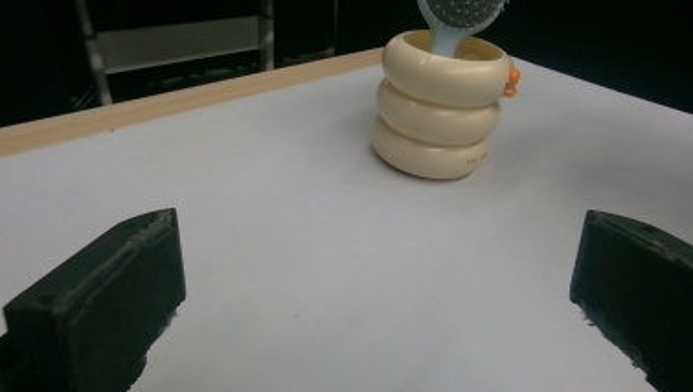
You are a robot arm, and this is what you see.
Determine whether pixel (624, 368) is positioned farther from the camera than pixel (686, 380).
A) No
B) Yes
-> B
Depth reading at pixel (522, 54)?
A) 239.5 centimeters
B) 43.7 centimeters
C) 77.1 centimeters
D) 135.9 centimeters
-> C
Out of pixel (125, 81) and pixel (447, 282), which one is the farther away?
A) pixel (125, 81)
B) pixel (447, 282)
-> A
